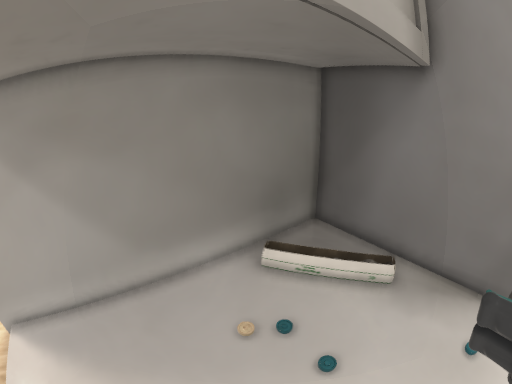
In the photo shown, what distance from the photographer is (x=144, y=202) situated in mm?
440

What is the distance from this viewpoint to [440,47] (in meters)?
0.347

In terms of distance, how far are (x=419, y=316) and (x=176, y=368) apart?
0.452 metres

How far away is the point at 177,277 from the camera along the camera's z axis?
0.516 meters

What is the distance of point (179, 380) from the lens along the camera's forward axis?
0.281m

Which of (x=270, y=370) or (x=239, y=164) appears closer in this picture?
(x=270, y=370)

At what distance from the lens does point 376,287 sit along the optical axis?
18.16 inches

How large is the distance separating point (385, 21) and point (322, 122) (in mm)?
443

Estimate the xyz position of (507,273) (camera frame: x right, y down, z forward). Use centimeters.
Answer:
(55.2, 17.9, 31.0)

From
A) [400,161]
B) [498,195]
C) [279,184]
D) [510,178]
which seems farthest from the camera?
[279,184]

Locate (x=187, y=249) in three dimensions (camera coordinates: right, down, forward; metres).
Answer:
(-0.155, 0.130, 0.529)

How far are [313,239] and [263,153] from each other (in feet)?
0.911

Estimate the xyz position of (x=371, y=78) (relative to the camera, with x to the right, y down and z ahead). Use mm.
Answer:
(283, -278, 510)

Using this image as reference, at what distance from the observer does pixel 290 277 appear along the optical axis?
51.8 cm

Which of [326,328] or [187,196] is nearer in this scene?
[326,328]

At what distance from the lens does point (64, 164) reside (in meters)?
0.327

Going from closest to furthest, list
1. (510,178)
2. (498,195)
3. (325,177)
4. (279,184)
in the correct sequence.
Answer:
1. (510,178)
2. (498,195)
3. (279,184)
4. (325,177)

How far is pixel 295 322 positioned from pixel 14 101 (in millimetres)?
622

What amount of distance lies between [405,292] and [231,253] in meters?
0.431

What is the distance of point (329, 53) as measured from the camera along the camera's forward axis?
0.408m

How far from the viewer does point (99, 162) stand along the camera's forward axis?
0.367 meters

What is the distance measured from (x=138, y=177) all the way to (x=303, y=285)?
1.309 feet

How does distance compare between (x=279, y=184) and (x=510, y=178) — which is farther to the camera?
(x=279, y=184)
